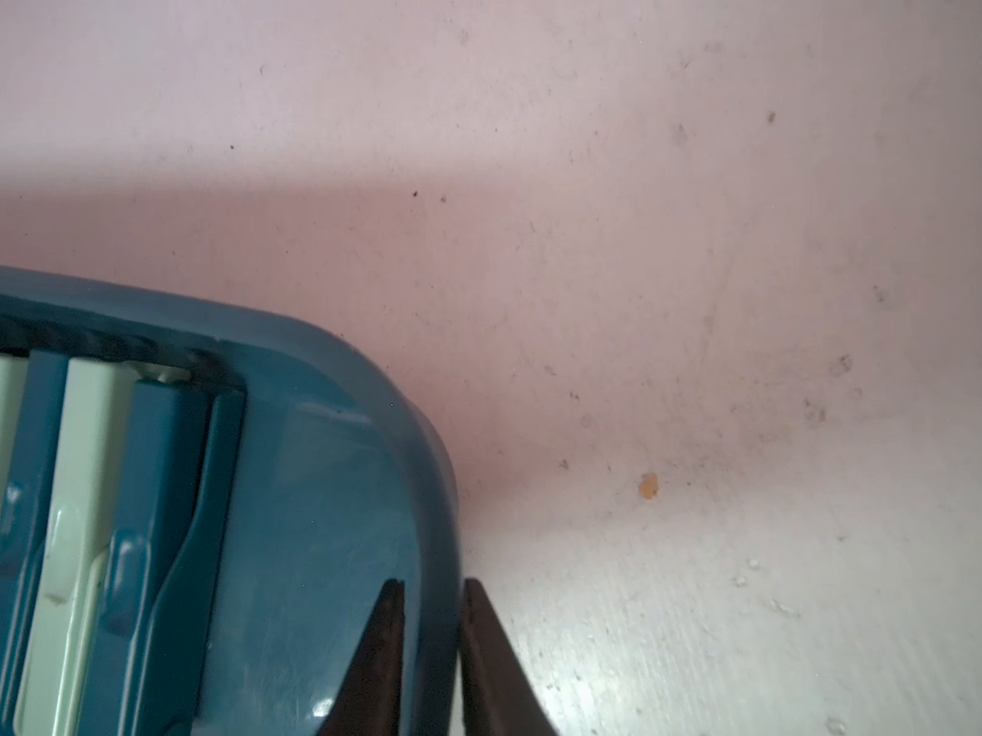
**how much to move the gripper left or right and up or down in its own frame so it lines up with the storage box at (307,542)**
left by 5.0cm and down by 4.1cm

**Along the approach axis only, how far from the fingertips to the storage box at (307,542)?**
about 5.3cm

